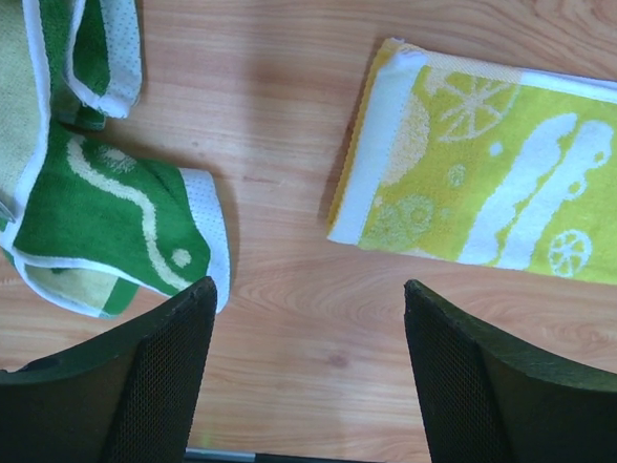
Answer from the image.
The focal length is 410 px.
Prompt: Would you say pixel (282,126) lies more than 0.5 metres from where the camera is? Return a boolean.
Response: False

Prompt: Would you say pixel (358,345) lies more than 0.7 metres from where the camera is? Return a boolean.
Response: False

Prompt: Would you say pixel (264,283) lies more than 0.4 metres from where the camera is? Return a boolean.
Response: False

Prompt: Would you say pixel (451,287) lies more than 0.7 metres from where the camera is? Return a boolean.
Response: False

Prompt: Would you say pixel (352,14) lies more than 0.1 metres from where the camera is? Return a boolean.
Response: True

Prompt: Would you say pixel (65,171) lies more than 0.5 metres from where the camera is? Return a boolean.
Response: False

